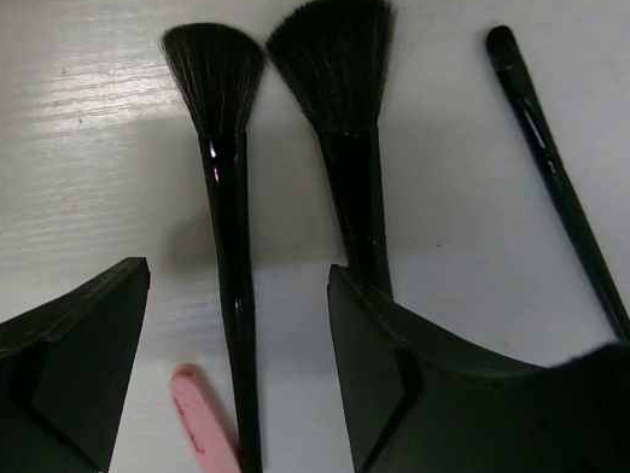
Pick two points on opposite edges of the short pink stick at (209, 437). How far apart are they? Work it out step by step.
Physical span ≈ 1.8 cm
Edges: (191, 445), (231, 428)
Apparent span = √((231 − 191)² + (445 − 428)²) = 43 px
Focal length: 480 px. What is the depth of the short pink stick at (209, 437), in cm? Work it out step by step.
Distance = focal length × physical span ÷ apparent span = 480 × 1.8 ÷ 43 = 20.1 cm
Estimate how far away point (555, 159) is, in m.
0.156
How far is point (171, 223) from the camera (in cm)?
16.1
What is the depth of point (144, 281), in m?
0.152
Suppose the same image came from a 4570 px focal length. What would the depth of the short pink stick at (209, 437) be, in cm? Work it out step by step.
Distance = focal length × physical span ÷ apparent span = 4570 × 1.8 ÷ 43 = 191.3 cm
